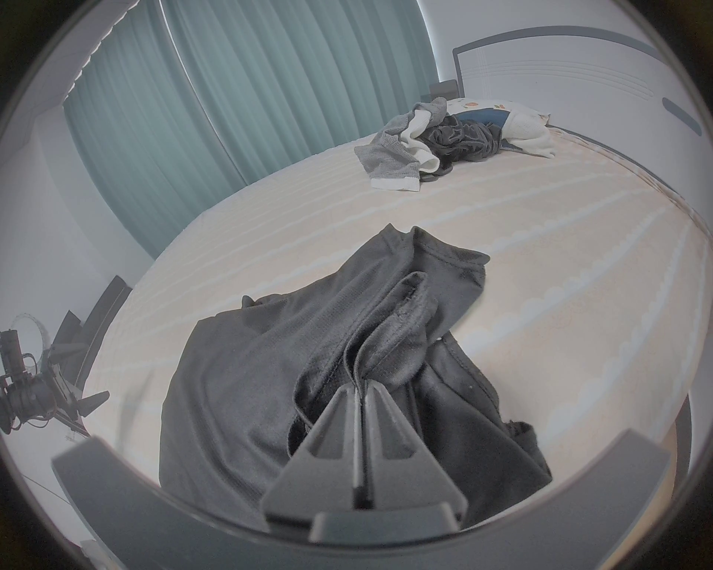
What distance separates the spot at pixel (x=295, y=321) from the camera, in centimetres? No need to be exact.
About 15 cm.
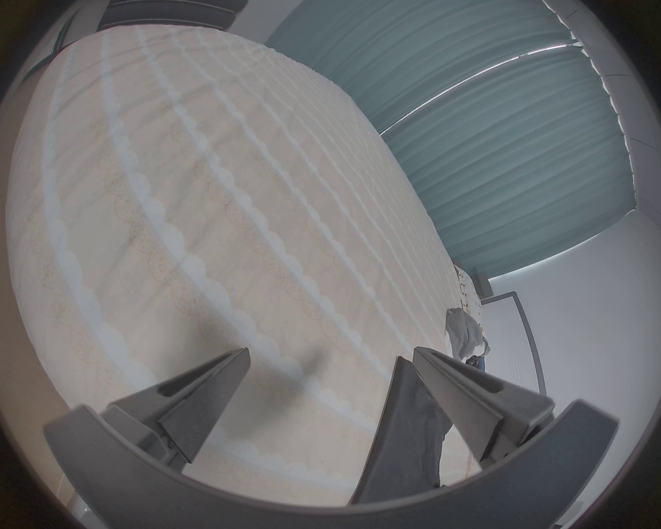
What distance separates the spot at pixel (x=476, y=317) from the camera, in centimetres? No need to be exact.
About 87 cm.
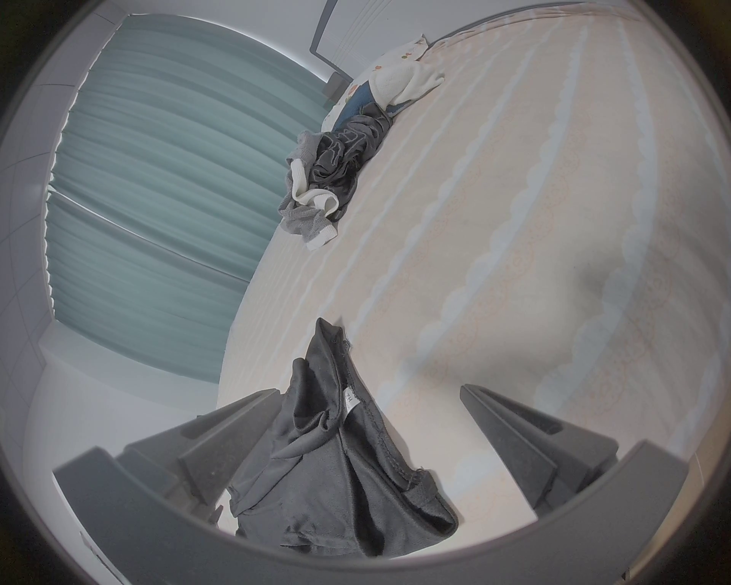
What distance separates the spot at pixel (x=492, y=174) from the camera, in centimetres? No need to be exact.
About 13 cm.
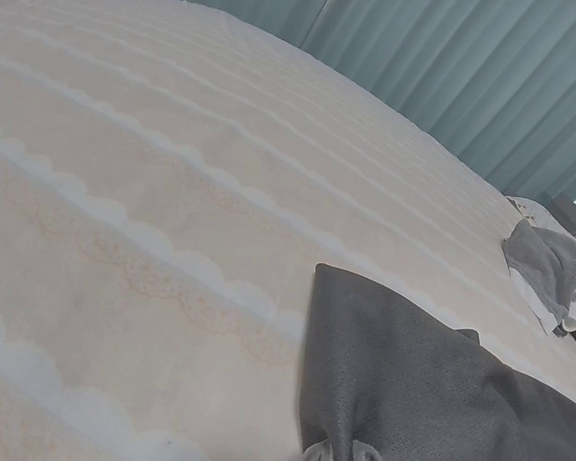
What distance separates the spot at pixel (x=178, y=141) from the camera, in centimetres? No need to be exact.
About 21 cm.
